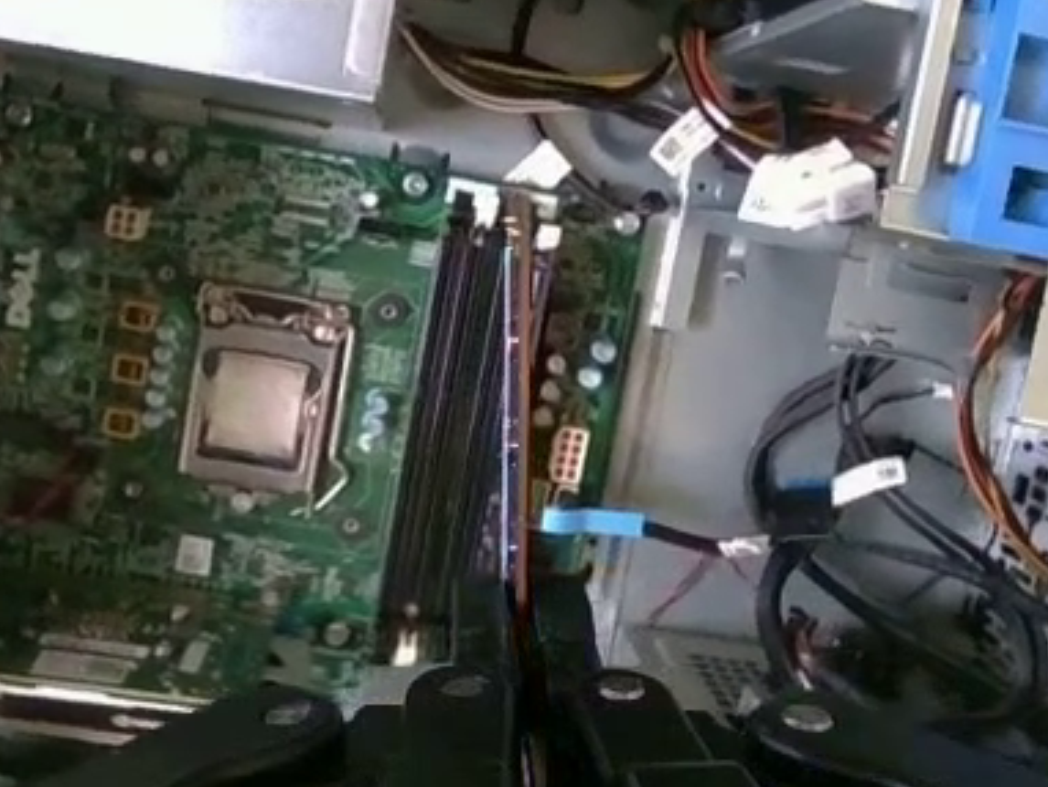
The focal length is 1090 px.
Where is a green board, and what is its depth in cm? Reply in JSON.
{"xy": [171, 333], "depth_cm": 35.6}
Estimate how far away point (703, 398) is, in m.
0.39
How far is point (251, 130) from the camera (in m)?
0.36
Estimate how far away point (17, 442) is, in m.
0.37
